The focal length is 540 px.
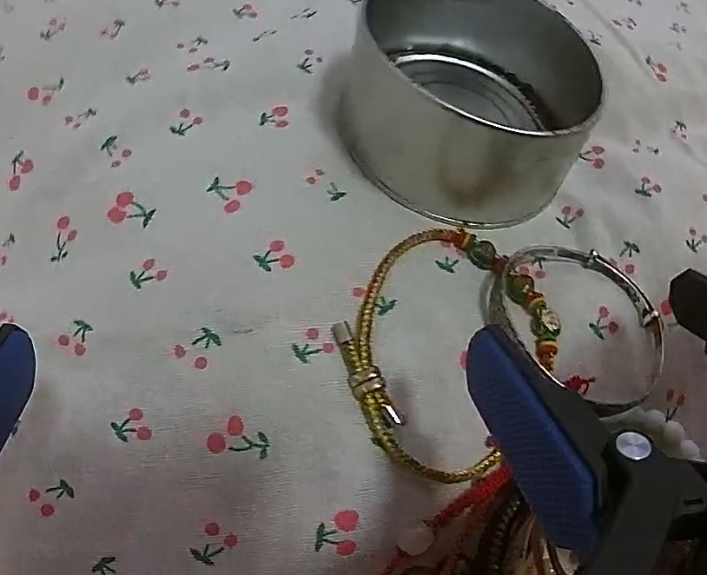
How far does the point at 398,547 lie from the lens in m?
0.137

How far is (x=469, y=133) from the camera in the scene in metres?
0.157

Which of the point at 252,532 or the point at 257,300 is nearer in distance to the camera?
the point at 252,532

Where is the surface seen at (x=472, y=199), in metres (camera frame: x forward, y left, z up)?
(0.180, -0.042, 0.029)

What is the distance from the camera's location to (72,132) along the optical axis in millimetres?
188

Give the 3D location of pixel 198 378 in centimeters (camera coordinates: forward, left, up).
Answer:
(15.5, 4.5, -2.8)

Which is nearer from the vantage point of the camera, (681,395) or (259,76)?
(681,395)

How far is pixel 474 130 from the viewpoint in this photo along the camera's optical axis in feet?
0.510

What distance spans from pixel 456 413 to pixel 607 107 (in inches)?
6.54

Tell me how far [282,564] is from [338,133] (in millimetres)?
154

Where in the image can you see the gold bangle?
(377, 360)

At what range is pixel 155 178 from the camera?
0.595ft

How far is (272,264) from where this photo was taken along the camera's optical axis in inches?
6.73

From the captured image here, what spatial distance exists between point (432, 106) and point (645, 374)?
11.8 centimetres

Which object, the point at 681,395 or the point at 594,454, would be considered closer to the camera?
the point at 594,454

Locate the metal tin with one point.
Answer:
[471,109]

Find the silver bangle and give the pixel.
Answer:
[644, 309]

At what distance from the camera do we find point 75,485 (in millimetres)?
135

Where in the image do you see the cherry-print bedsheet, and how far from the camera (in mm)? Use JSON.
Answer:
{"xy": [95, 154], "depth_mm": 184}

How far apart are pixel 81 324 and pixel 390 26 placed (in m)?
0.165

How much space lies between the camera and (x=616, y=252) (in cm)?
18.8
